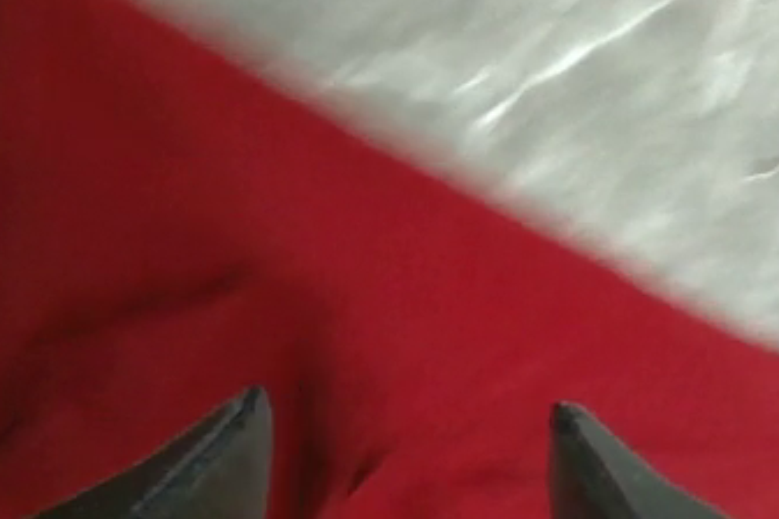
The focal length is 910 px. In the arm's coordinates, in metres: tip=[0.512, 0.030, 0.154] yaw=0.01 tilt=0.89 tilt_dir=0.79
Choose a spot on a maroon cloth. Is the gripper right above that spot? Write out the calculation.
Maroon cloth: pixel (147, 235)
Where the gripper would land: (111, 267)
Error right in the picture ≈ 0.010 m
Error up in the picture ≈ 0.007 m
Picture right, in the arm's axes = (cos(yaw), sin(yaw)) = (cos(0.01), sin(0.01)) = (1.000, 0.010)
Picture up, in the arm's axes = (-sin(yaw), cos(yaw)) = (-0.010, 1.000)
Move = error right × picture right + error up × picture up = 0.010 × (1.000, 0.010) + 0.007 × (-0.010, 1.000) = (0.010, 0.007) m
New position = tip + move = (0.512, 0.030) + (0.010, 0.007) = (0.522, 0.037) m
Distance to move = √(0.010² + 0.007²) = 0.012 m
Lined up (within 0.02 m)? 0.012 < 0.02, so yes
